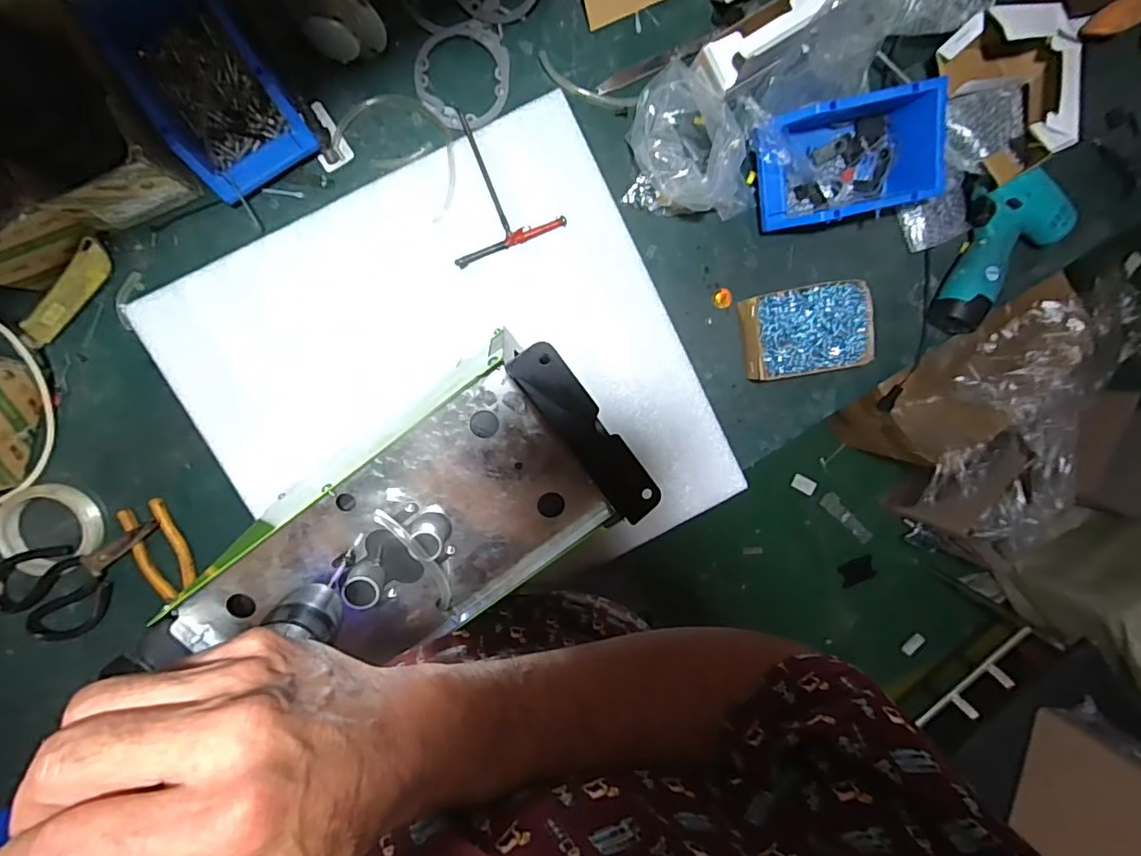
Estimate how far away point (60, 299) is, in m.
0.553
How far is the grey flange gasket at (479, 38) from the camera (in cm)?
58.2
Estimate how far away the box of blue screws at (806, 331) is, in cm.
62.9
